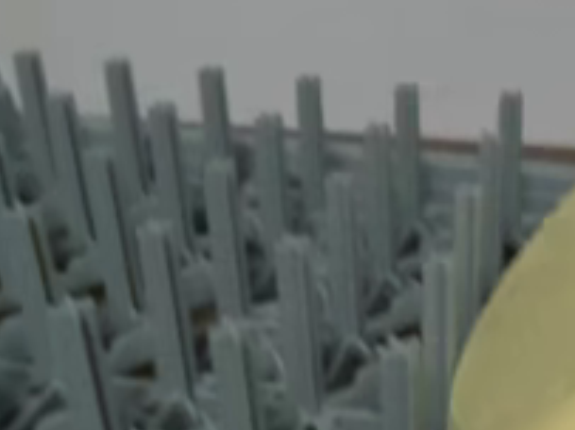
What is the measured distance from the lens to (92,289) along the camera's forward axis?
47.8 cm

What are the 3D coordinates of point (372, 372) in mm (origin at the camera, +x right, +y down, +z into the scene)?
(35, 63, 375)

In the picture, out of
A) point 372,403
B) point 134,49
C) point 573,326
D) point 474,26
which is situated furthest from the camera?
point 134,49

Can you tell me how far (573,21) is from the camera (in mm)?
565

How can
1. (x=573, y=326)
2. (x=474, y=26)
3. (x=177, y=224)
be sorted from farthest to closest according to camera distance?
(x=474, y=26)
(x=177, y=224)
(x=573, y=326)

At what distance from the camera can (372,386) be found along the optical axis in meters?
0.37

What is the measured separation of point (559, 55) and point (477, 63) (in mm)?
55

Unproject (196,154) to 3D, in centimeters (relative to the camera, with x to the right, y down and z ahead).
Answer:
(-4.8, -3.5, 54.7)

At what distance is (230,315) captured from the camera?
427 mm

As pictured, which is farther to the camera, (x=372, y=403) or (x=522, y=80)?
(x=522, y=80)

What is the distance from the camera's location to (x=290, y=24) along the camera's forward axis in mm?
627

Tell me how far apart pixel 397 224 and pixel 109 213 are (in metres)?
0.15

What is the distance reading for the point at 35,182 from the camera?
0.57 meters

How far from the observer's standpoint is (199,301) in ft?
1.46

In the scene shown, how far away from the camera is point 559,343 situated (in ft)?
0.84

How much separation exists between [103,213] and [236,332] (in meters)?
0.16

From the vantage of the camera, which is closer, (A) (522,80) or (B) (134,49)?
(A) (522,80)

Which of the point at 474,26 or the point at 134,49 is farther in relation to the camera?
the point at 134,49

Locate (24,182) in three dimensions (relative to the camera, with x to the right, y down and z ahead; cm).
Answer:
(-14.5, -1.9, 57.4)

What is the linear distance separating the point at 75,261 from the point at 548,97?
0.31 meters

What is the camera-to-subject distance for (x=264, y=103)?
659 mm

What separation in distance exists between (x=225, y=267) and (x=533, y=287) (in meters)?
0.15

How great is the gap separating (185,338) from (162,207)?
0.13 metres
